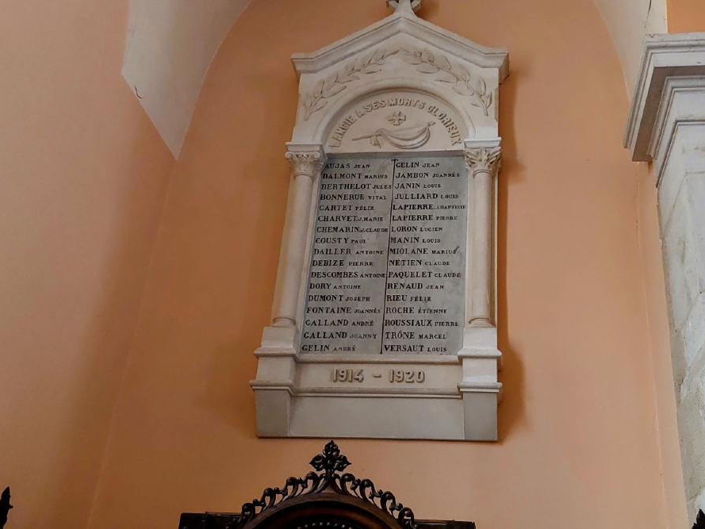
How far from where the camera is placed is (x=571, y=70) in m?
4.07

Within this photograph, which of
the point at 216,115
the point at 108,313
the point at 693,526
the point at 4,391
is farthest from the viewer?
the point at 216,115

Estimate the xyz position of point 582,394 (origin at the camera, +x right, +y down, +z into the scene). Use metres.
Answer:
(0.93, 0.53, 3.21)

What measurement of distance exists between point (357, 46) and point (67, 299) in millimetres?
1976

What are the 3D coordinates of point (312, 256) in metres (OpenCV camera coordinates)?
(-0.18, -0.04, 3.62)

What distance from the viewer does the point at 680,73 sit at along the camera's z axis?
9.50 ft

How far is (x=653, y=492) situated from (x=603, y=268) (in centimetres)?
98

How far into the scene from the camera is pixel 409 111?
3969 mm

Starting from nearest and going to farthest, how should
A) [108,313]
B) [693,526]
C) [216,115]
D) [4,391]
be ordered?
[693,526], [4,391], [108,313], [216,115]

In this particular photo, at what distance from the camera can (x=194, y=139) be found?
4179 millimetres

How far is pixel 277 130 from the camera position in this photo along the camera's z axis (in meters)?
4.13

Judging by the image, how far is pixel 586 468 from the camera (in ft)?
10.0

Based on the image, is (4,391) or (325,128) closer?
(4,391)

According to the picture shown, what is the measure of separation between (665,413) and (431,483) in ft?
3.06

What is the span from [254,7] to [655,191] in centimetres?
255

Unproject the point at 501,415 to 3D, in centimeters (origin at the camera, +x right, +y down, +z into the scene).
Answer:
(60, 61, 320)

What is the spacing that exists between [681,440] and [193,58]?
119 inches

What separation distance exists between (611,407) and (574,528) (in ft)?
1.68

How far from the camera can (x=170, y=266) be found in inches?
150

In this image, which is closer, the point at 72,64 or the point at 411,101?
the point at 72,64

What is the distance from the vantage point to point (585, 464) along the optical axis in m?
3.06

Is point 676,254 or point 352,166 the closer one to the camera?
point 676,254

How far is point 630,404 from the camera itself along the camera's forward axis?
10.4 ft
